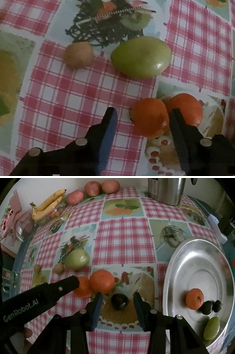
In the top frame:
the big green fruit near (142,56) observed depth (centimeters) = 13.0
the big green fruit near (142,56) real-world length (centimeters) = 5.4
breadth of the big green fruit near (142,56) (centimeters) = 3.6
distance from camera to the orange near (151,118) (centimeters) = 12.6
